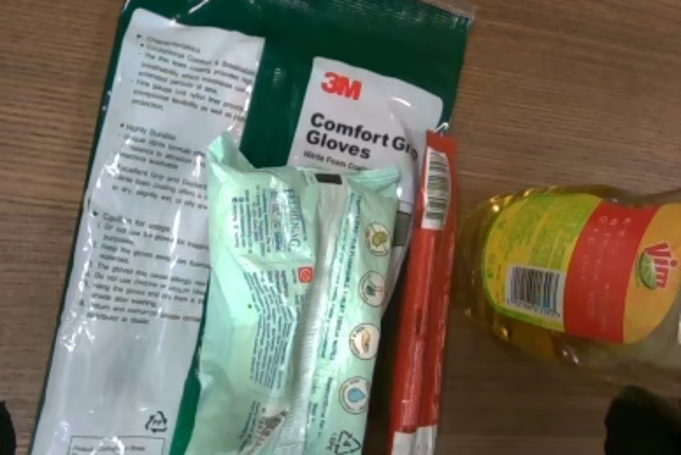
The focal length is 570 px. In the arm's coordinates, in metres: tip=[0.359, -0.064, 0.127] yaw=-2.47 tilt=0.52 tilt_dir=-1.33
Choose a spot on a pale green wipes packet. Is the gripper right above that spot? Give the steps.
Pale green wipes packet: at (281, 325)
Where the gripper would land: (239, 321)
Gap right in the image ≈ 0.014 m
Gap up in the image ≈ -0.001 m
Image right, in the arm's axes = (cos(yaw), sin(yaw)) = (cos(-2.47), sin(-2.47)) = (-0.783, -0.622)
Image up, in the arm's axes = (-sin(yaw), cos(yaw)) = (0.622, -0.783)
Move = gap right * image right + gap up * image up = 0.014 * (-0.783, -0.622) + (-0.001) * (0.622, -0.783) = (-0.012, -0.008) m
Goal = tip + move = (0.359, -0.064) + (-0.012, -0.008) = (0.347, -0.072) m
Length of the move = sqrt((-0.012)^2 + (-0.008)^2) = 0.014 m
Lined up (within 0.02 m)? 0.014 < 0.02, so yes
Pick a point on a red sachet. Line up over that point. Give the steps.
Red sachet: at (423, 308)
Where the gripper would land: (239, 321)
Gap right in the image ≈ 0.077 m
Gap up in the image ≈ 0.000 m
Image right, in the arm's axes = (cos(yaw), sin(yaw)) = (cos(-2.47), sin(-2.47)) = (-0.783, -0.622)
Image up, in the arm's axes = (-sin(yaw), cos(yaw)) = (0.622, -0.783)
Move = gap right * image right + gap up * image up = 0.077 * (-0.783, -0.622) + 0.000 * (0.622, -0.783) = (-0.060, -0.048) m
Goal = tip + move = (0.359, -0.064) + (-0.060, -0.048) = (0.299, -0.112) m
Length of the move = sqrt((-0.060)^2 + (-0.048)^2) = 0.077 m
Already lined up (within 0.02 m)? 0.077 >= 0.02, so no
